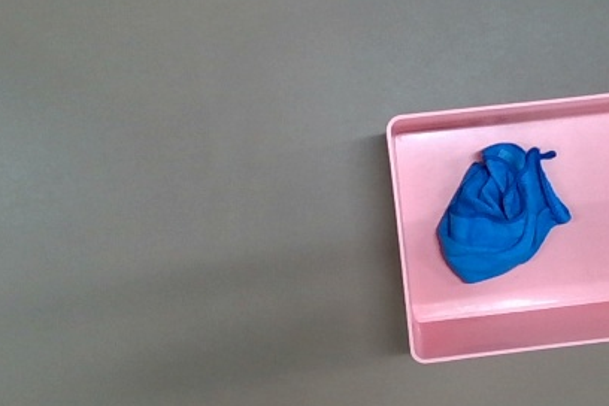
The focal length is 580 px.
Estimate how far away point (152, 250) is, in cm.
64.5
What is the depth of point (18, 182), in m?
0.635
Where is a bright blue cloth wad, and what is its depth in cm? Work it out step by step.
Pixel: (503, 208)
Edge pixels: (446, 262), (543, 169)
Span in pixels = √((543 − 446)² + (262 − 169)²) = 134 px
Real span ≈ 14.3 cm
Depth = focal length × real span ÷ span in pixels = 580 × 14.3 ÷ 134 = 61.9 cm
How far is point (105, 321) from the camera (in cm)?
65.5
